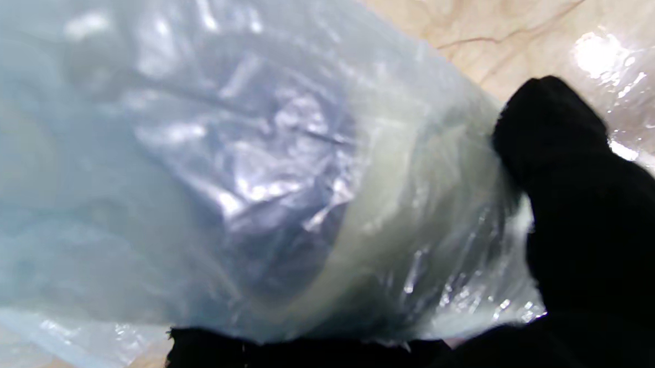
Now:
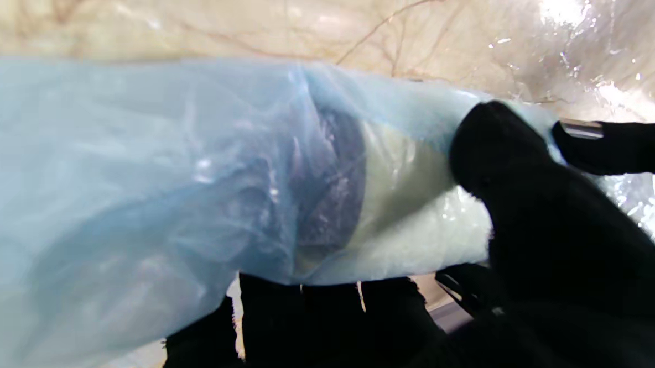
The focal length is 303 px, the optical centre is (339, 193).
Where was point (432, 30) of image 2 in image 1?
[478, 70]
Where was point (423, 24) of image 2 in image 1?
[471, 62]
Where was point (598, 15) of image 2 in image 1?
[646, 88]
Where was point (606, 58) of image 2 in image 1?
[640, 131]
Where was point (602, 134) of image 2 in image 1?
moved
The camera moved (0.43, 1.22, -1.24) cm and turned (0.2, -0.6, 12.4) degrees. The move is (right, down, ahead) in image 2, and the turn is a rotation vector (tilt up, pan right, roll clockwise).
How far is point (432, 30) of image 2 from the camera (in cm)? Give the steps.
In image 1: (478, 70)
Lens distortion: small
Without the rotation = (478, 70) rotated by (-0.2, 0.6, -12.4) degrees = (452, 43)
Shift in x = 452 - 432 = 20 px
Pixels from centre = 452 - 339 = 113 px
Depth = (focal length * move right - pixels from centre * move ahead) / shift = (303 * 0.43 - 113 * (-1.24)) / 20 = (130.29 - (-140.12)) / 20 = 270.41 / 20 = 13.5 cm
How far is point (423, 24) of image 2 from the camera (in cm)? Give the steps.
In image 1: (471, 62)
Lens distortion: small
Without the rotation = (471, 62) rotated by (-0.2, 0.6, -12.4) degrees = (443, 37)
Shift in x = 443 - 423 = 20 px
Pixels from centre = 443 - 339 = 104 px
Depth = (focal length * move right - pixels from centre * move ahead) / shift = (303 * 0.43 - 104 * (-1.24)) / 20 = (130.29 - (-128.96)) / 20 = 259.25 / 20 = 13.0 cm
